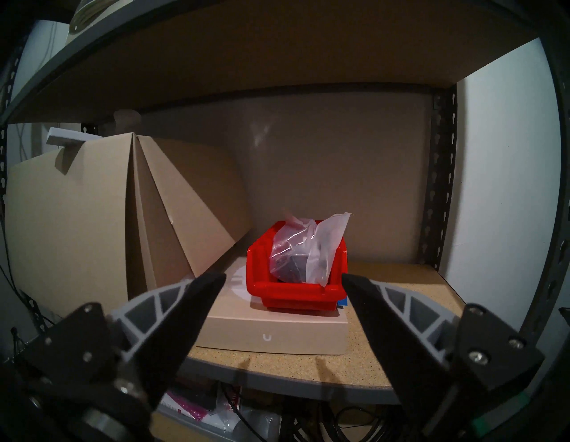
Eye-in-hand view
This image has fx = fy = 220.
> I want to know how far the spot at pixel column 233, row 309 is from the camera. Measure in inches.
9.8 inches
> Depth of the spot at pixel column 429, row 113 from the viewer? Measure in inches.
15.3 inches
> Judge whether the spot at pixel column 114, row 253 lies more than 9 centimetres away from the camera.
yep
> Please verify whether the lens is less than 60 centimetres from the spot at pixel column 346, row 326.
yep
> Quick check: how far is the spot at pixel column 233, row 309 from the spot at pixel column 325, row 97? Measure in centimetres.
42.1 centimetres
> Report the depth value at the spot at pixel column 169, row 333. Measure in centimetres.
7.4 centimetres
